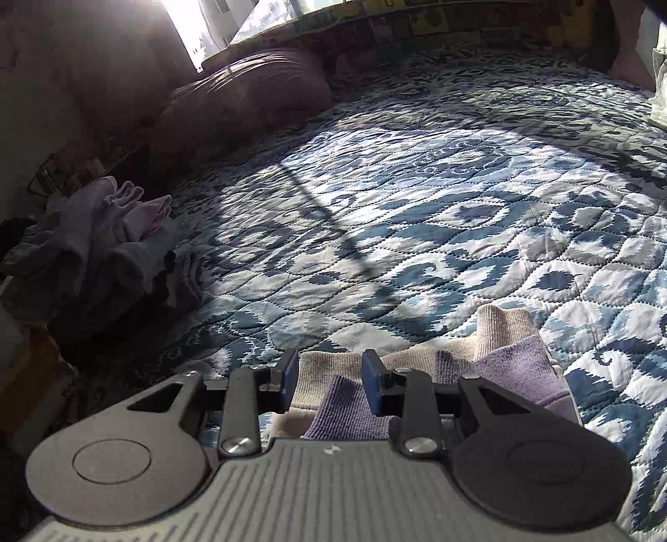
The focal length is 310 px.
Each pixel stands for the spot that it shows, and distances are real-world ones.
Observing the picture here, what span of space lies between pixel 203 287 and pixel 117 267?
0.449ft

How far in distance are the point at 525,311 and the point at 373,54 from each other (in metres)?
1.452

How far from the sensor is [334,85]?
1221 mm

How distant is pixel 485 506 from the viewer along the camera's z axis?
39 millimetres

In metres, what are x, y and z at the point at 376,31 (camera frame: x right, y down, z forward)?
(0.213, -1.133, 1.060)

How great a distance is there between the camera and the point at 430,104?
2.153 feet

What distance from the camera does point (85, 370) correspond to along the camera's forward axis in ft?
1.117

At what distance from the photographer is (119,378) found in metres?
0.308

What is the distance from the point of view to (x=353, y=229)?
0.351 meters

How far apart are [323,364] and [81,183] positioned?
1711mm

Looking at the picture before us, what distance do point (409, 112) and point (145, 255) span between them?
644mm

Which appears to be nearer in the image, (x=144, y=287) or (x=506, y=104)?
(x=144, y=287)

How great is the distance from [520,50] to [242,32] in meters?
1.319

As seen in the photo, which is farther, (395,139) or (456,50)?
(456,50)

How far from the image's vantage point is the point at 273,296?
317mm

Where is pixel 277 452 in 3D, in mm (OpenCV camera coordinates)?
(-10, 34, 55)

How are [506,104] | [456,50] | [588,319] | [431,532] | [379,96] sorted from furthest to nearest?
[456,50]
[379,96]
[506,104]
[588,319]
[431,532]

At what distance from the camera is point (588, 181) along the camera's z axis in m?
0.265

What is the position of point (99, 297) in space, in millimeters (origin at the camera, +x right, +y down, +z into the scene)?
(-263, 18, 285)

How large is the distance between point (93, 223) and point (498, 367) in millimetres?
400

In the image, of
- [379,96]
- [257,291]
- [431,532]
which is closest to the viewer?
[431,532]

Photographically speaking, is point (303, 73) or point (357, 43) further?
point (357, 43)

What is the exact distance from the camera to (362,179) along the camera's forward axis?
0.446 m
